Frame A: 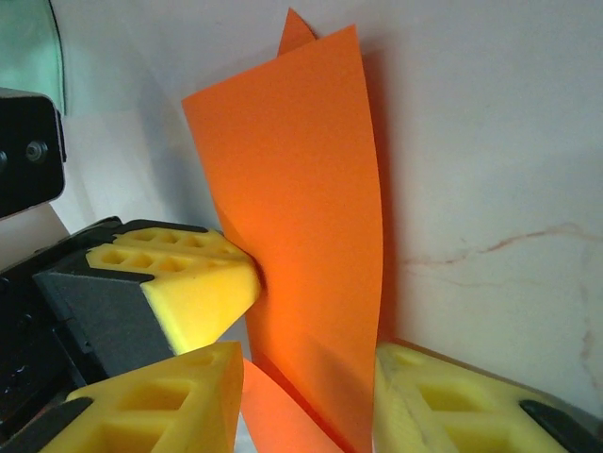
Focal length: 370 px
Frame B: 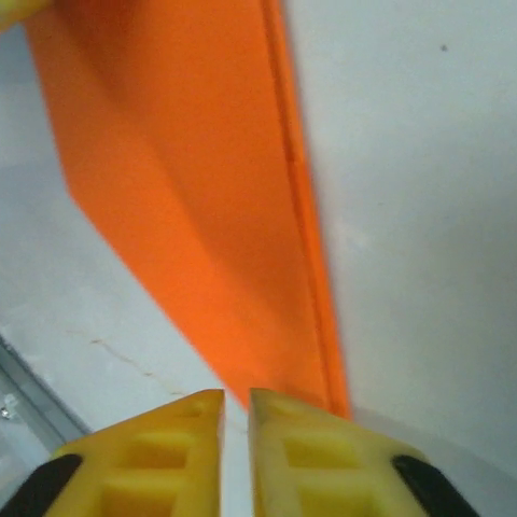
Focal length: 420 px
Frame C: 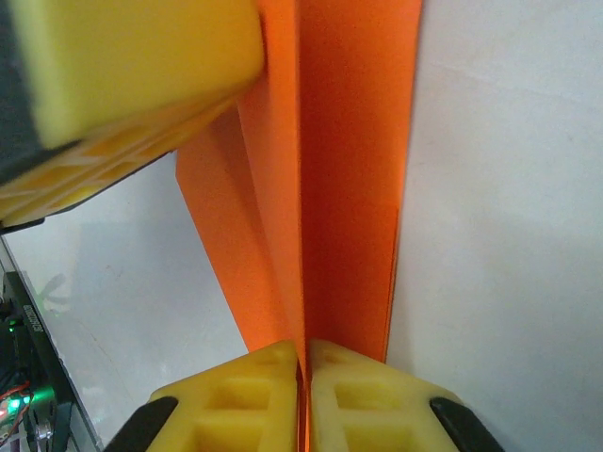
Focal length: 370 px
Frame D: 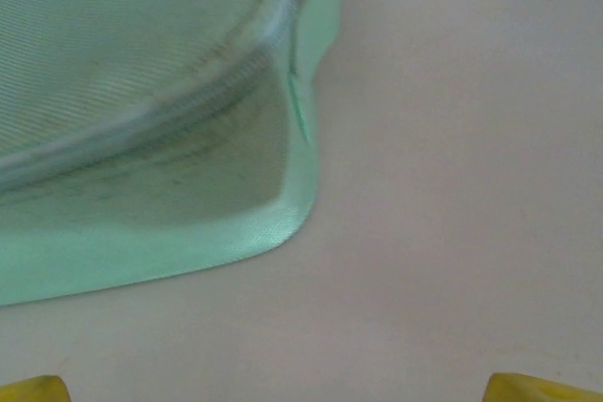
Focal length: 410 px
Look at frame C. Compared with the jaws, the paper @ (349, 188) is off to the right.
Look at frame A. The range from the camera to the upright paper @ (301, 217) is 10 cm.
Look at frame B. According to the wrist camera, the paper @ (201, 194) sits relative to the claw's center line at 4 cm up.
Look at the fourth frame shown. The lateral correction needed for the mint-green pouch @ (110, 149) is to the left.
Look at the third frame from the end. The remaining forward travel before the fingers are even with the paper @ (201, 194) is 3 cm.
